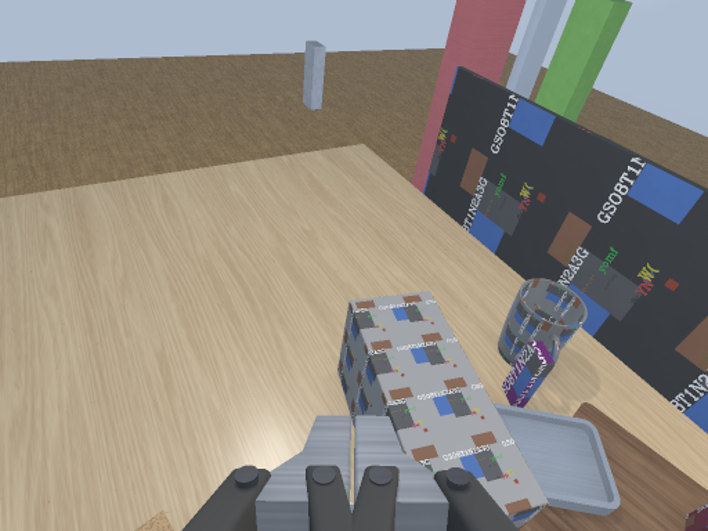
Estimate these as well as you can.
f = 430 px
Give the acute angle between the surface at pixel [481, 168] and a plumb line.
0 deg
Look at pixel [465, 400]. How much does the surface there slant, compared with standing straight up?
90 deg
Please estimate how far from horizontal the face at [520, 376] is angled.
90 deg
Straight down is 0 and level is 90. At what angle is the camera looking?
49 deg
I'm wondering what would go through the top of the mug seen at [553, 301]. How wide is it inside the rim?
8.7 centimeters
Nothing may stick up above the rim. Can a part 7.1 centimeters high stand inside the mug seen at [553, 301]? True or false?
true
